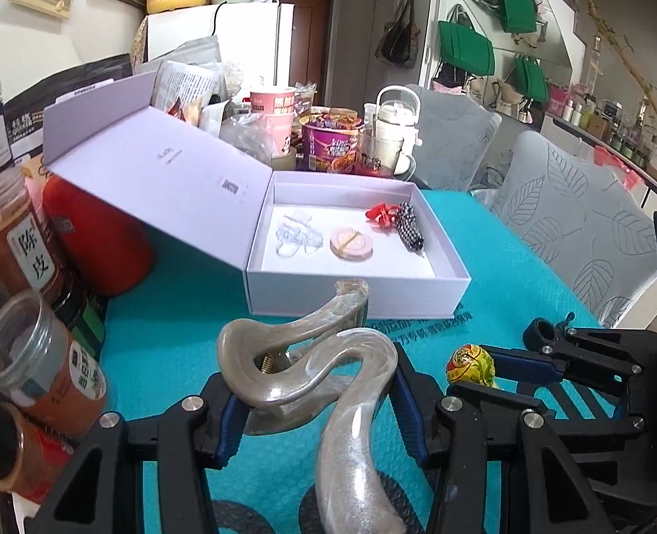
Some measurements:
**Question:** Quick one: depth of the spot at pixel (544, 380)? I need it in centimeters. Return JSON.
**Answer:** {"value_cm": 12.2}

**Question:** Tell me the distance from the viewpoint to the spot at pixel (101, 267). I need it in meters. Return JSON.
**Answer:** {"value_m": 0.249}

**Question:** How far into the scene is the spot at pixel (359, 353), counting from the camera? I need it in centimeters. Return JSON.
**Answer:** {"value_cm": 9.9}

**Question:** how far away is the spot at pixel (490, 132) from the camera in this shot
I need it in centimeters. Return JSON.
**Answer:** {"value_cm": 64.1}

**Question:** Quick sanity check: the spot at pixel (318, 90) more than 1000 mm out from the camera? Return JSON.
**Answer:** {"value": true}

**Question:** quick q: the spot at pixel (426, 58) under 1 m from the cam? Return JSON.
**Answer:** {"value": false}

